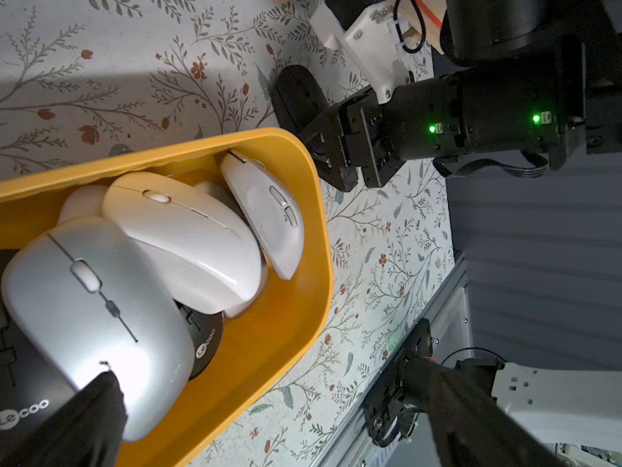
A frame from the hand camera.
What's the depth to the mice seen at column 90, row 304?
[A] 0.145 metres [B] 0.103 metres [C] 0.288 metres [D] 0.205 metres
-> [A]
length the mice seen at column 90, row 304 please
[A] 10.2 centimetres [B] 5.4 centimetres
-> [A]
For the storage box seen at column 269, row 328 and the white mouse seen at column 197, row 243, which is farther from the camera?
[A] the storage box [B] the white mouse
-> [A]
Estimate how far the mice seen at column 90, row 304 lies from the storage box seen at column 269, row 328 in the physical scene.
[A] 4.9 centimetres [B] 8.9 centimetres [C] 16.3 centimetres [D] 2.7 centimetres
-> [C]
